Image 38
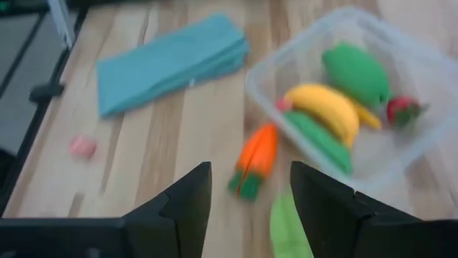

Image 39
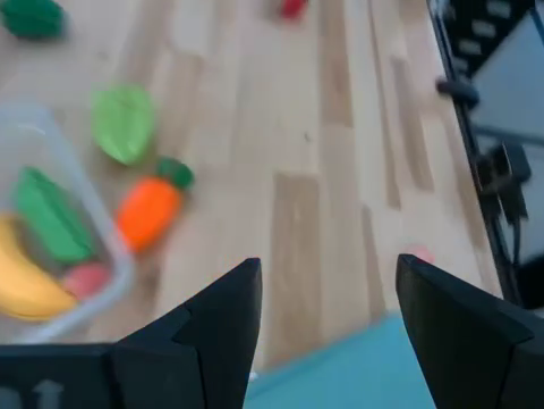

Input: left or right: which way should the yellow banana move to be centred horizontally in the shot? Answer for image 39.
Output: right
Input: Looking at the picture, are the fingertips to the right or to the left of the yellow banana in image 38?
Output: left
